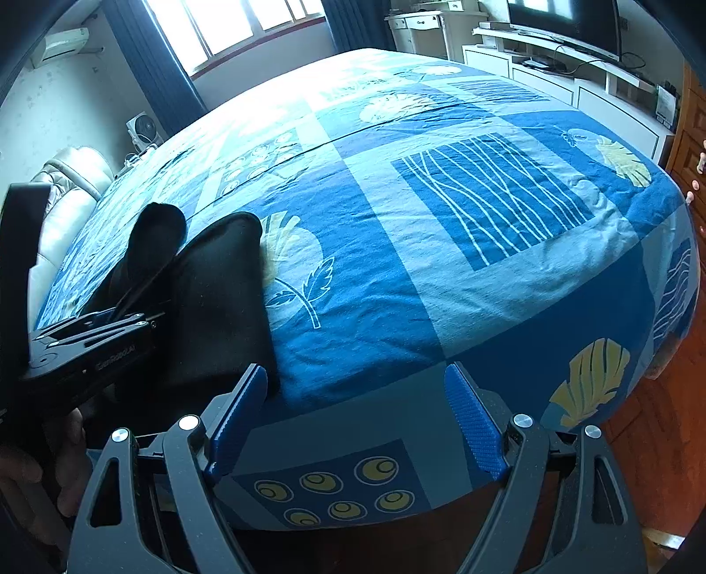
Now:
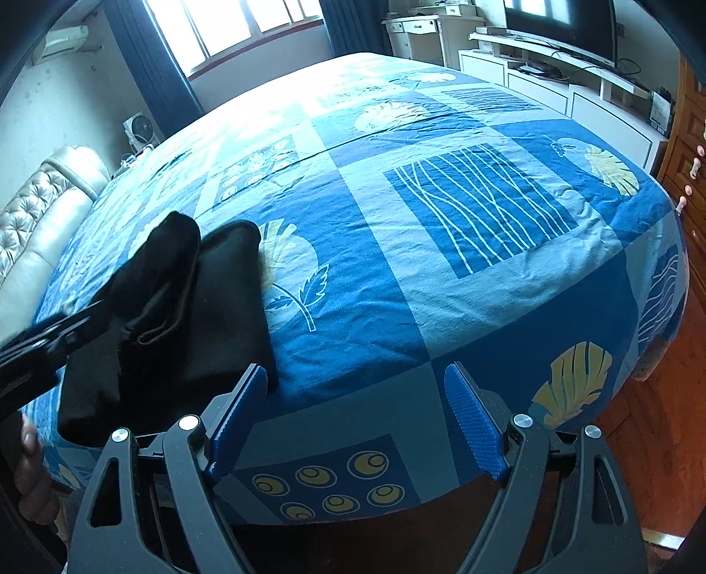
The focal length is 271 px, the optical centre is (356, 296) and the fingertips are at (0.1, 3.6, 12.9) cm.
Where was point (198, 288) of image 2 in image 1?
[194, 284]
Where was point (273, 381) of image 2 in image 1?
[274, 382]
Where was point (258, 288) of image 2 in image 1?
[260, 283]
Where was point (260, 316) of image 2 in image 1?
[261, 313]
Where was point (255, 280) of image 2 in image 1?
[257, 275]
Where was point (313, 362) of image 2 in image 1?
[318, 362]
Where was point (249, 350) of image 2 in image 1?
[250, 349]
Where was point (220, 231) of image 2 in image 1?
[219, 224]
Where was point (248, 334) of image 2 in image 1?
[250, 332]
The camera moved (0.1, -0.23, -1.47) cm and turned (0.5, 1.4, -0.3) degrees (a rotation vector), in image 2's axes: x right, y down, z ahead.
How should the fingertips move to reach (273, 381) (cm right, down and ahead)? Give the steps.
Same point in image 1: (274, 382)
Lens distortion: small
Without the rotation = (274, 382) rotated by (-0.5, -1.4, 0.3) degrees = (266, 385)
Shift in x = 266 - 273 = -7 px, too small to triangulate
Depth: about 16.7 cm
Right of the camera: about -5.5 cm
Down from the camera: about 5.7 cm
From the fingertips = (right, down, depth) - fingertips = (-5.5, 5.7, 16.7) - (0.1, 3.6, 12.9) = (-5.6, 2.1, 3.8) cm
Would closing now pinch that exact spot? no
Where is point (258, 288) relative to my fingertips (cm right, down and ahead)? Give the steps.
Same point in image 1: (260, 283)
Lens distortion: small
Without the rotation = (260, 283) rotated by (-0.5, -1.4, 0.3) degrees = (253, 285)
Shift in x = 253 - 258 = -5 px, too small to triangulate
Depth: about 20.6 cm
Right of the camera: about -7.8 cm
Down from the camera: about -0.6 cm
From the fingertips = (right, down, depth) - fingertips = (-7.8, -0.6, 20.6) - (0.1, 3.6, 12.9) = (-7.9, -4.2, 7.7) cm
Would closing now pinch that exact spot? no
